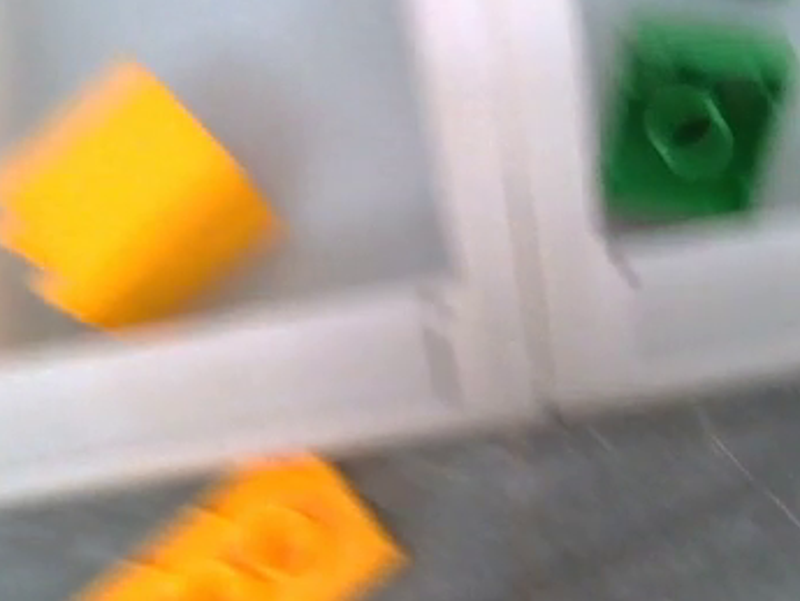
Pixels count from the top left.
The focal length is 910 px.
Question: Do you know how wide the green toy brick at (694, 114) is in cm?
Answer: Approx. 3.0cm

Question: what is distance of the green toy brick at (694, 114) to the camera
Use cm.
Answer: Approx. 17.0cm

